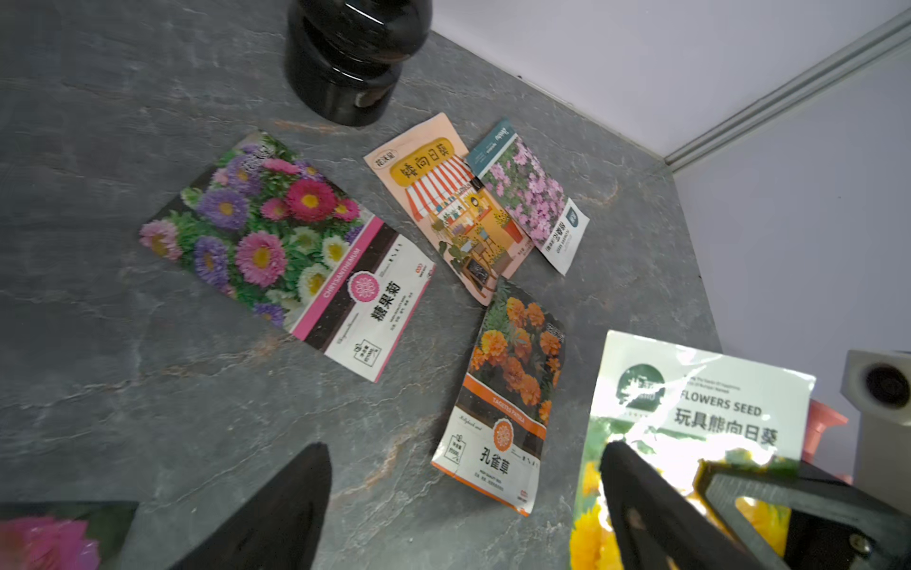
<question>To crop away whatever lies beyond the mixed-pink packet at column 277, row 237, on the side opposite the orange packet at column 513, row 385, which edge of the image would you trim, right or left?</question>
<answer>left</answer>
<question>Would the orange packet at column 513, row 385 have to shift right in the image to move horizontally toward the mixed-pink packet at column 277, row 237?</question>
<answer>no</answer>
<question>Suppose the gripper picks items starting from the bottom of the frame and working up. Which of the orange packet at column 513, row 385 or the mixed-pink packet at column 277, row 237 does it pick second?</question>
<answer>the mixed-pink packet</answer>
